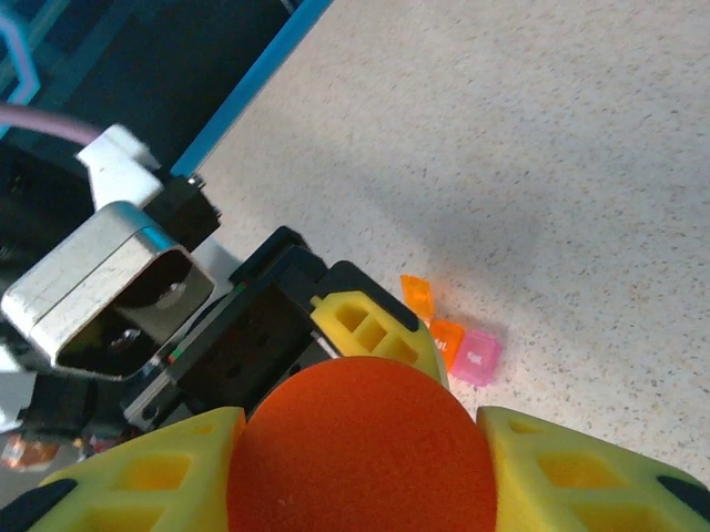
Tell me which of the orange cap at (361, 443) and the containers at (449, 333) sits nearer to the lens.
The orange cap is nearer.
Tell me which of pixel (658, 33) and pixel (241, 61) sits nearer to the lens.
Pixel (658, 33) is nearer.
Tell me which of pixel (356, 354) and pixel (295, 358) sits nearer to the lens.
Pixel (356, 354) is nearer.
